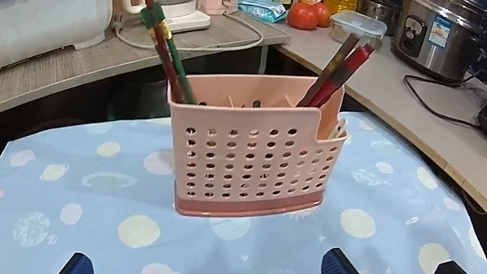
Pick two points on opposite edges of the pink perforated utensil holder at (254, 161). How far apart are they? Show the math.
Physical span ≈ 15.8 cm
Opposite edges: (258, 74), (258, 215)
Span in the image = 215 - 74 = 141 px
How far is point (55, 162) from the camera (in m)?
0.40
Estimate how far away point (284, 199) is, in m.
0.34
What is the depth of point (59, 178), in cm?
37.9
